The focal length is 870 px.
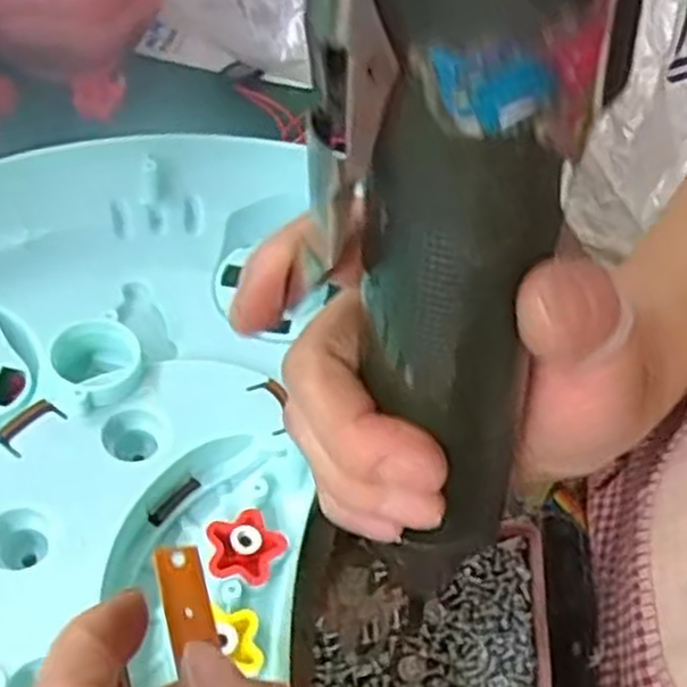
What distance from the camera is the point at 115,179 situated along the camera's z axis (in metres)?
0.341

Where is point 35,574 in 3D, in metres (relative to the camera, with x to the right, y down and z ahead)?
(-0.094, 0.071, 0.260)

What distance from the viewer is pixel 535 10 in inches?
5.51

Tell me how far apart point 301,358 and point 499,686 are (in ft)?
0.498

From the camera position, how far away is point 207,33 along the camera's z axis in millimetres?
488

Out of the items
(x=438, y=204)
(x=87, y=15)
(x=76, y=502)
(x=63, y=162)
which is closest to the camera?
(x=438, y=204)

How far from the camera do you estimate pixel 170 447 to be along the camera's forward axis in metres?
0.292

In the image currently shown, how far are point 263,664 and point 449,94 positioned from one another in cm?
18.5

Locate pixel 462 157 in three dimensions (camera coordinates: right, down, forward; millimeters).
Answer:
(20, -32, 155)

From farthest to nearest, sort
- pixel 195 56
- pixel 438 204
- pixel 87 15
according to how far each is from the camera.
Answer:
1. pixel 195 56
2. pixel 87 15
3. pixel 438 204

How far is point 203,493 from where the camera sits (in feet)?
0.997

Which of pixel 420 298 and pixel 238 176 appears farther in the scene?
pixel 238 176

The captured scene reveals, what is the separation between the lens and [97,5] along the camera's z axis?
1.383 ft

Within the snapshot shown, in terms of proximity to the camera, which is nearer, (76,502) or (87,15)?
(76,502)

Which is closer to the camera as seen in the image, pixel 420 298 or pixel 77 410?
pixel 420 298

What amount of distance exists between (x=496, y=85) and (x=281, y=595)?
7.30 inches

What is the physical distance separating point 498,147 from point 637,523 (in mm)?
149

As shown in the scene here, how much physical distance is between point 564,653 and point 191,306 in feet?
0.620

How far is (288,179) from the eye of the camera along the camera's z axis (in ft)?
1.166

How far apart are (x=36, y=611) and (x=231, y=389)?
0.100 metres

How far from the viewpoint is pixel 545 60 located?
14.6cm

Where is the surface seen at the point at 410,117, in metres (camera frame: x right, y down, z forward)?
(0.011, -0.038, 0.153)

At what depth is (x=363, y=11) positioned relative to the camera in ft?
0.467
